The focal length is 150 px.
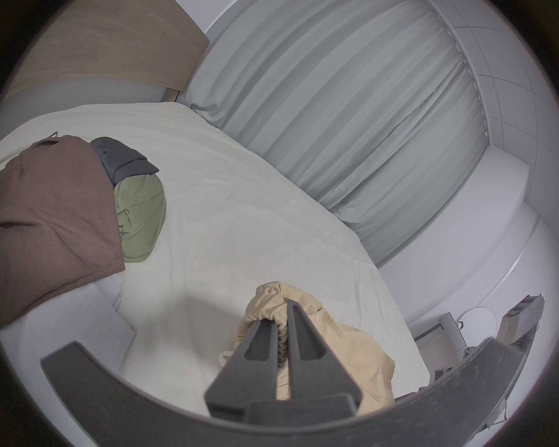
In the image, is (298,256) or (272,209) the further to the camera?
(272,209)

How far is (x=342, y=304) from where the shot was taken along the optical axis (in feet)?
1.272

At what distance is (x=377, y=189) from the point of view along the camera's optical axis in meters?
1.209

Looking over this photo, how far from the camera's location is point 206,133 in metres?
0.639

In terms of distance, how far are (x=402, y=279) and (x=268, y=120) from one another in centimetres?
216.4

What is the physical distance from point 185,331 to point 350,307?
1.455 feet

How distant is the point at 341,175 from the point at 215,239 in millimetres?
1180

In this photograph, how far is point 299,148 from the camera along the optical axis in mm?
1029

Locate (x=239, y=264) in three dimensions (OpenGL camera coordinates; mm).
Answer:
(-74, -74, -268)

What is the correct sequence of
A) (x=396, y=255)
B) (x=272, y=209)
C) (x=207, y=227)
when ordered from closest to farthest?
1. (x=207, y=227)
2. (x=272, y=209)
3. (x=396, y=255)

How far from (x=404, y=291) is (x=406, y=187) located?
1.202 m

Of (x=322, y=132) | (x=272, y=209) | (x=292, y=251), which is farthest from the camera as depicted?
(x=322, y=132)

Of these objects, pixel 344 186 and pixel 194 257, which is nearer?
pixel 194 257

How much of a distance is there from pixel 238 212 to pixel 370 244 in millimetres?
1700

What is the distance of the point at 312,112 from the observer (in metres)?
0.881

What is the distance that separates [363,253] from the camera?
1.111m

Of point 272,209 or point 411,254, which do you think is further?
point 411,254

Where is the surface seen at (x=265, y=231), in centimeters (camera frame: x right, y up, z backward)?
(-3.6, -2.0, -40.3)

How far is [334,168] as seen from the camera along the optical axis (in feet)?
3.745

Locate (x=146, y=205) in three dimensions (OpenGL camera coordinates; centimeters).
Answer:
(-19.4, 2.7, -17.5)

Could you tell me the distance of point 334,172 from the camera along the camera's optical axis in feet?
3.824

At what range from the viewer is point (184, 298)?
0.165 m

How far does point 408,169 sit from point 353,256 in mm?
1070
